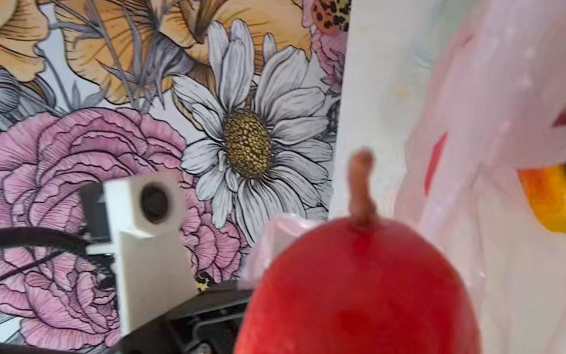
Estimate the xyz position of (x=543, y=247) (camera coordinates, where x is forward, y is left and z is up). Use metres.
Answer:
(0.313, -0.230, -0.058)

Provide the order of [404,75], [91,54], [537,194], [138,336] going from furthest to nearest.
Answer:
[91,54]
[404,75]
[537,194]
[138,336]

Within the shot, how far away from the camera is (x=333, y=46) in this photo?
27.66 inches

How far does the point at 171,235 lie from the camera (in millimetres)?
234

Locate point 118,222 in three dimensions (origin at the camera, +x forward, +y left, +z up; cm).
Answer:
(21.9, 8.2, -2.4)

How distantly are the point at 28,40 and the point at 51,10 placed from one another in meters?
0.04

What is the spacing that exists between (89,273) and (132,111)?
0.734ft

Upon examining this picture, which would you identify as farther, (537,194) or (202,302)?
(537,194)

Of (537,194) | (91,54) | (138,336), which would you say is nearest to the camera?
(138,336)

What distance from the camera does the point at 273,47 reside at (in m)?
0.66

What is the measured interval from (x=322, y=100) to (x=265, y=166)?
0.15m

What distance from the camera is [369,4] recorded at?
23.05 inches

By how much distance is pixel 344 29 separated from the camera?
2.317ft

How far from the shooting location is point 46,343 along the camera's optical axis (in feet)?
1.96

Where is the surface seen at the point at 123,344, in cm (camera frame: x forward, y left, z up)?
(18.9, 7.2, -7.4)

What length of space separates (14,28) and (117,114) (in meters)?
0.13

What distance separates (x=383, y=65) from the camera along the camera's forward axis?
54.7 centimetres

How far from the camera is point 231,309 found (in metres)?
0.20

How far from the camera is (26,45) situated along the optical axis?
0.55m

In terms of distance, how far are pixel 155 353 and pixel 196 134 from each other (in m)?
0.47

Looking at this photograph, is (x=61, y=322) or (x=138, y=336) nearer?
(x=138, y=336)

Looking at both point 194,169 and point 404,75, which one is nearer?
point 404,75

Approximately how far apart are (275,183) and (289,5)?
264 millimetres
